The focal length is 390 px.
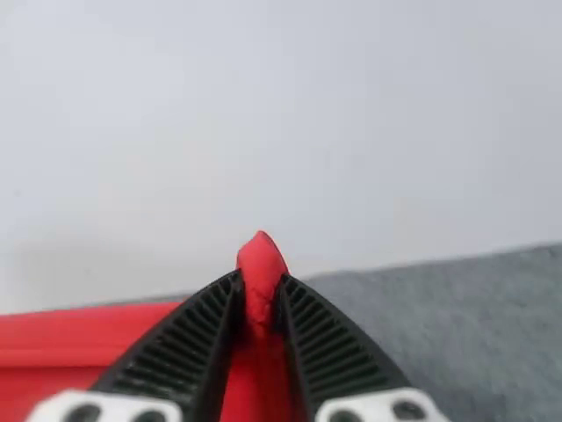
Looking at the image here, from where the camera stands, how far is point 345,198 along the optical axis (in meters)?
0.393

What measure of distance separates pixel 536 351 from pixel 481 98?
0.212m

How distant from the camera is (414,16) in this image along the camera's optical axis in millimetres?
313

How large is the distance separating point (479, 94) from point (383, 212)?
0.446 ft

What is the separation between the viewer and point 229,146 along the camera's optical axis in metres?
0.367

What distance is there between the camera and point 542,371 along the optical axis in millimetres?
285

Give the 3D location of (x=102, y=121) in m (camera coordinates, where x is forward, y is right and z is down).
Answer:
(0.362, -0.171, -0.082)

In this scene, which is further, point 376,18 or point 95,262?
point 95,262

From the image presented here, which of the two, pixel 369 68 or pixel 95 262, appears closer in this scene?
pixel 369 68

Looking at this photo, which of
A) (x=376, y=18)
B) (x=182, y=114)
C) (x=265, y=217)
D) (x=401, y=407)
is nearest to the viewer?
(x=401, y=407)

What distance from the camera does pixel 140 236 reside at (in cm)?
41.2

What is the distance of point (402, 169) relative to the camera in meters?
0.380

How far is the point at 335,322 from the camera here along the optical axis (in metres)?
0.104

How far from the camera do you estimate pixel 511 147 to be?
376mm

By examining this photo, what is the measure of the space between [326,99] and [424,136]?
99 mm

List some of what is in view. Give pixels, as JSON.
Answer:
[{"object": "red tuft", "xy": [261, 258]}]

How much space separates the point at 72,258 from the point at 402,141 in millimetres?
359

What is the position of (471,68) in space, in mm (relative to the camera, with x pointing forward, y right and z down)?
(336, 154, -121)
